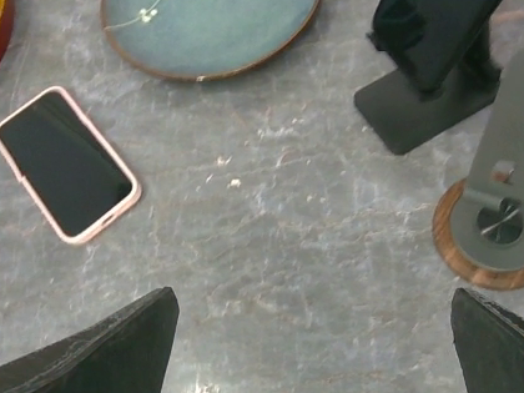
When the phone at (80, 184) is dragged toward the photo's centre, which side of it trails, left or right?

left

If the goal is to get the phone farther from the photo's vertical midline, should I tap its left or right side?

right

